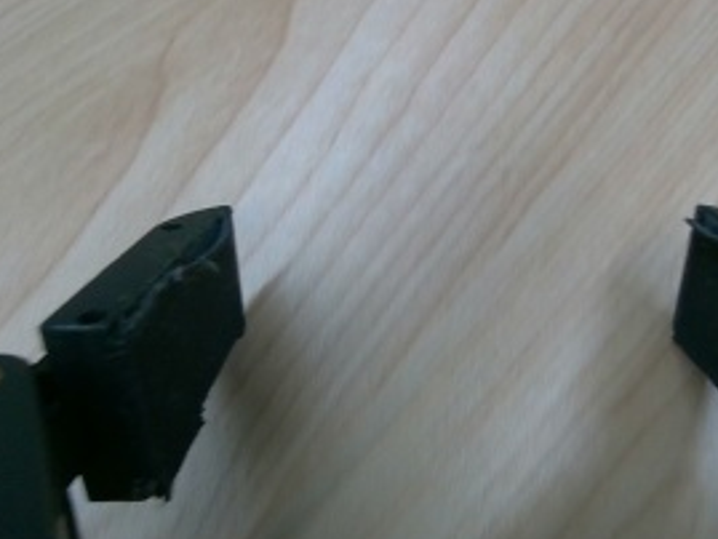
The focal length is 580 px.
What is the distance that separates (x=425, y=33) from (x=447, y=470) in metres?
0.092

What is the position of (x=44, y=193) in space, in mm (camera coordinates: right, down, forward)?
(-61, -15, 120)

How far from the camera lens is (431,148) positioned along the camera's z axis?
0.379 ft

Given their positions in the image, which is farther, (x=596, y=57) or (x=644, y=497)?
(x=596, y=57)

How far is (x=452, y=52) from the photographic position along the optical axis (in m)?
0.124

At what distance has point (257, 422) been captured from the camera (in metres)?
0.098

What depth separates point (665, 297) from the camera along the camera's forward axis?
0.325 ft

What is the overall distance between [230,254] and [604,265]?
6.5cm

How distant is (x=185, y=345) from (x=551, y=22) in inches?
4.10

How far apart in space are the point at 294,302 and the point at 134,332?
0.140 ft

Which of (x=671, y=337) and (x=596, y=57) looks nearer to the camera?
(x=671, y=337)

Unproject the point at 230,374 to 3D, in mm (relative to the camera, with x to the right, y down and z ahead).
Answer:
(-22, 18, 102)

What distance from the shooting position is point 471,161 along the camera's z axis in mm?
113

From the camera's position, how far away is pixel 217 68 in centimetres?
12.8

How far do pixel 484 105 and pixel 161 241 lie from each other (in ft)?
0.232

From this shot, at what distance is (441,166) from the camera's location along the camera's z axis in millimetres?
114

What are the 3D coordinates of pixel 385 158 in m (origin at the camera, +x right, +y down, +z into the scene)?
(0.006, -0.022, 0.115)

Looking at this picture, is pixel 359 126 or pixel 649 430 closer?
pixel 649 430

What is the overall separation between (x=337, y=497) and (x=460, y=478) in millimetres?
20

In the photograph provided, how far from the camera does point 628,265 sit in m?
0.102

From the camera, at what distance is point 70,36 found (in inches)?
5.34
